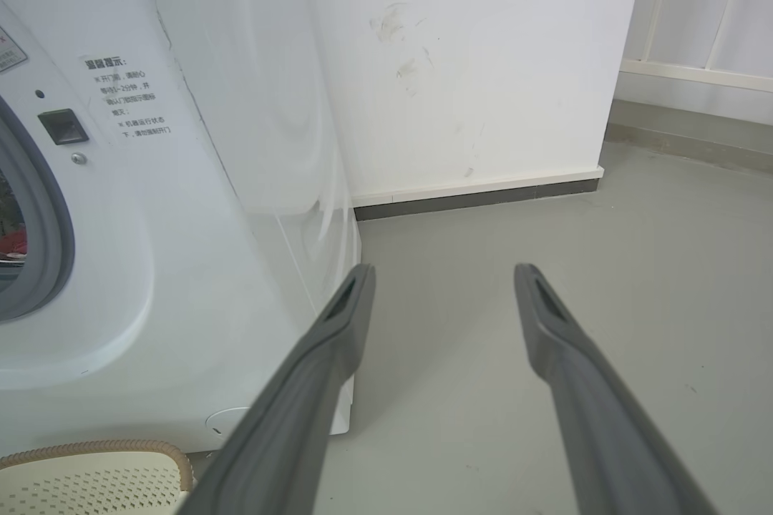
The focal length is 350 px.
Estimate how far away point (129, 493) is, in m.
0.431
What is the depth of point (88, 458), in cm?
38.8
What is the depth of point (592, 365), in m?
0.076
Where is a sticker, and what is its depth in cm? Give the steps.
Location: (130, 104)
Endpoints: (117, 55), (135, 139)
Apparent size = √((135 - 117)² + (139 - 55)²) = 86 px
True size ≈ 4.8 cm
Distance from the camera = focal length · true size / apparent size = 350 · 4.8 / 86 = 19.5 cm
